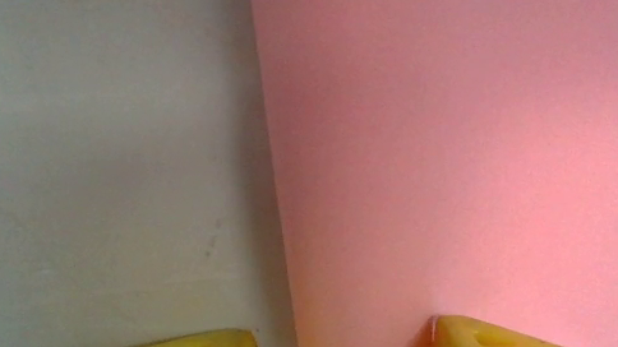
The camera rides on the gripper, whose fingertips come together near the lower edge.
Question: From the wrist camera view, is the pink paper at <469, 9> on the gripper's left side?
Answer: No

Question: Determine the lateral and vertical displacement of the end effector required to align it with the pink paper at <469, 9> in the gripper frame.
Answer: Right 22 mm / up 58 mm

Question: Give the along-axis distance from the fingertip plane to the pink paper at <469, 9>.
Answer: Roughly 15 mm

